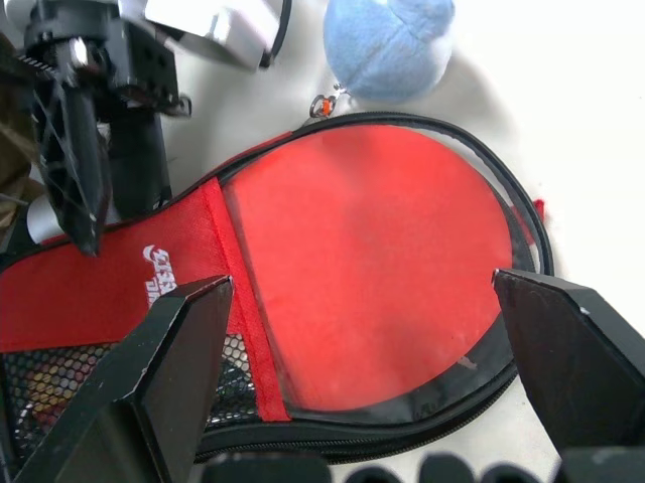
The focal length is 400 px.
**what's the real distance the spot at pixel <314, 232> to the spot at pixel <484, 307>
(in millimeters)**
Straight line: 92 millimeters.

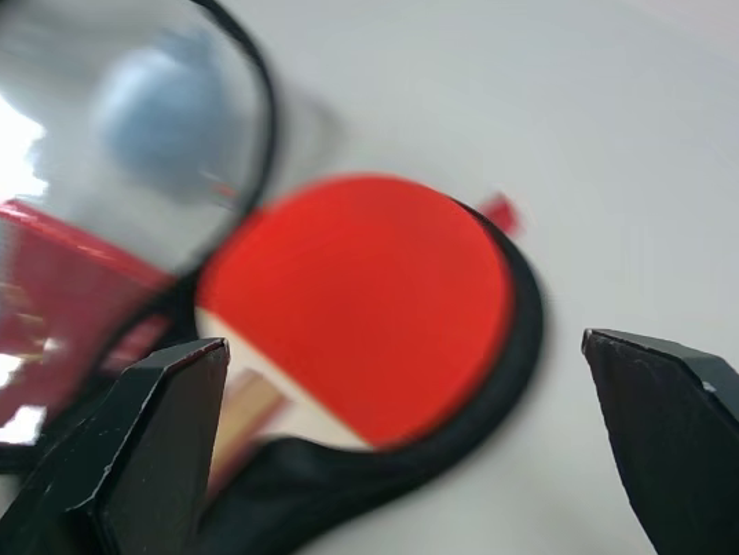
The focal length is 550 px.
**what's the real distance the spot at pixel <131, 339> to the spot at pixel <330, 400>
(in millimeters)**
Straight line: 105 millimeters.

